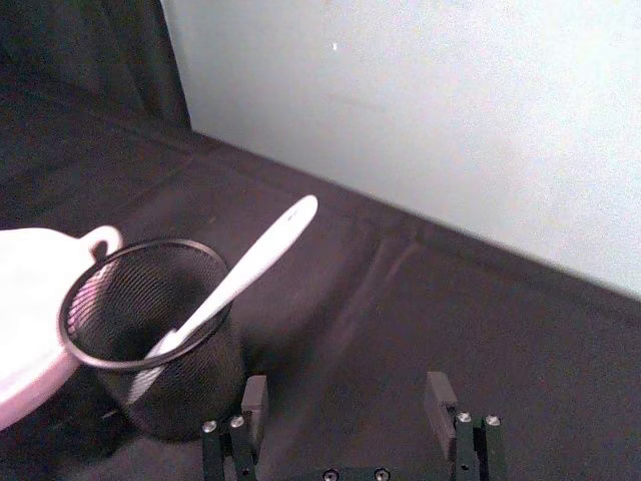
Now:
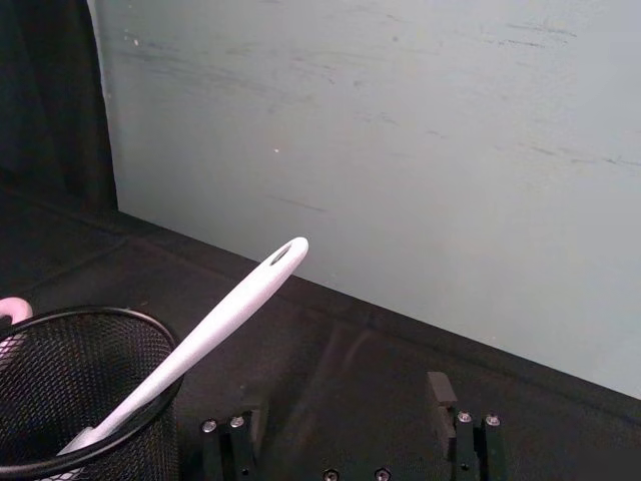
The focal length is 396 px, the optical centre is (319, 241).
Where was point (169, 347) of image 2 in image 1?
[224, 272]
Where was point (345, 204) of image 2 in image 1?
[407, 104]
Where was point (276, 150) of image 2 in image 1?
[335, 47]
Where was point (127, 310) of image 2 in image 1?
[190, 242]
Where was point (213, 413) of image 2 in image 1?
[272, 315]
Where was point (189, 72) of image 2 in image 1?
out of view
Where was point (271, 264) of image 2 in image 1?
[289, 219]
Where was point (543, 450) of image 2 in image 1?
[569, 361]
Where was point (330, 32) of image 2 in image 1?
out of view
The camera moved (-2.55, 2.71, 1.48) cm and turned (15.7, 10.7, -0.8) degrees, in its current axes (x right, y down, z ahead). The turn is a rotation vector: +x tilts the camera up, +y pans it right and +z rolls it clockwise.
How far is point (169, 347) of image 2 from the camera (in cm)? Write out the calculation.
Same point in image 1: (224, 272)
Lens distortion: small
Corrected for the turn = (224, 272) rotated by (-15.7, -10.7, 0.8) degrees = (130, 391)
Shift in y = 391 - 347 = 44 px
Pixels from centre = 391 - 241 = 150 px
Depth = (focal length × move down - pixels from centre × move ahead) / shift = (396 × 2.71 - 150 × 1.48) / 44 = (1073.16 - 222) / 44 = 851.16 / 44 = 19.3 cm
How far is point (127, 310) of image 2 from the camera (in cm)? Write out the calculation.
Same point in image 1: (190, 242)
Lens distortion: small
Corrected for the turn = (190, 242) rotated by (-15.7, -10.7, 0.8) degrees = (93, 356)
Shift in y = 356 - 310 = 46 px
Pixels from centre = 356 - 241 = 115 px
Depth = (focal length × move down - pixels from centre × move ahead) / shift = (396 × 2.71 - 115 × 1.48) / 46 = (1073.16 - 170.2) / 46 = 902.96 / 46 = 19.6 cm
